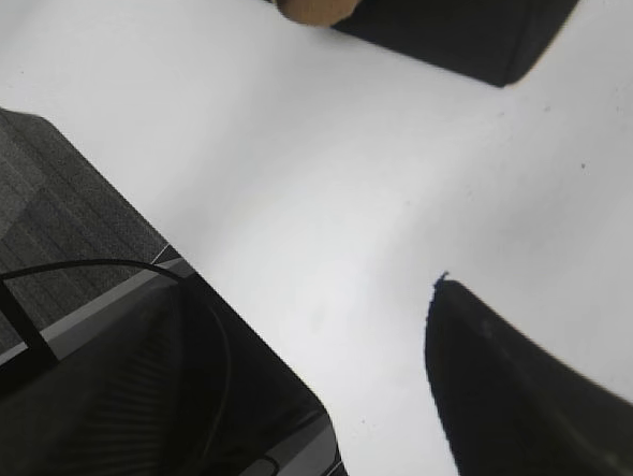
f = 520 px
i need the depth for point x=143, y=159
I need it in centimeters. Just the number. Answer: 39.2
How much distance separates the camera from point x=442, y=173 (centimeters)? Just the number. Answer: 30.7
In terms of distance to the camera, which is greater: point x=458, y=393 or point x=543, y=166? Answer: point x=543, y=166
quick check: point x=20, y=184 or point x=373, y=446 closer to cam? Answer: point x=373, y=446
